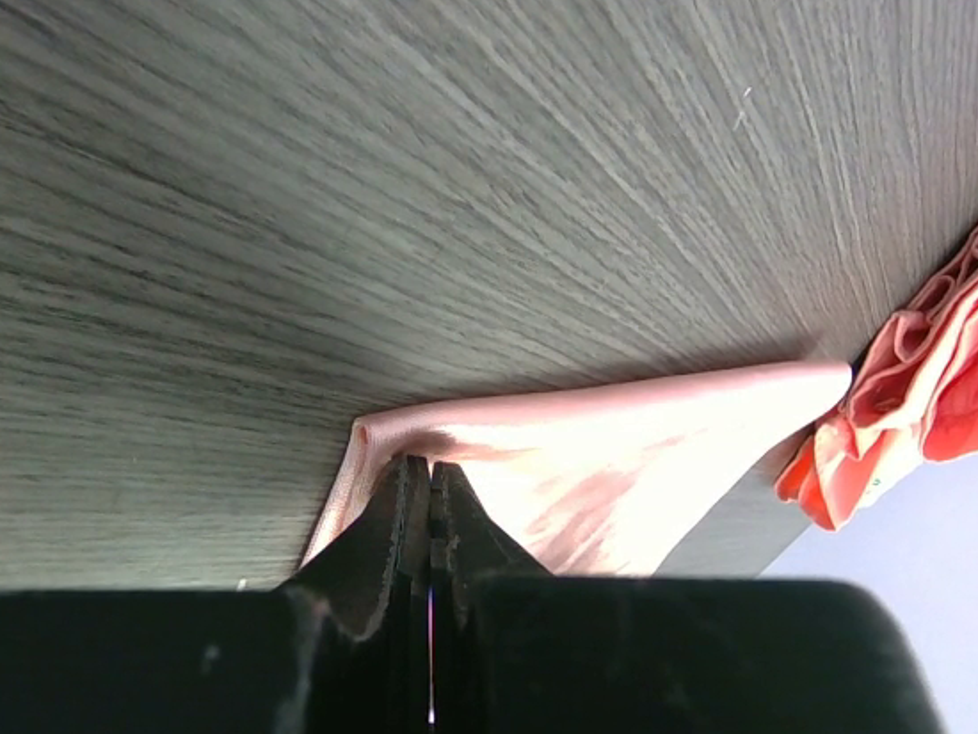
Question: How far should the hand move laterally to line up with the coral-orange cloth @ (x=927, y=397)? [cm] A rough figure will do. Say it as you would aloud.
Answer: right: twenty-five centimetres

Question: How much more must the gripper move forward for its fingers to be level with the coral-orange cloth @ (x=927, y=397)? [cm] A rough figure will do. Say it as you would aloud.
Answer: thirteen centimetres

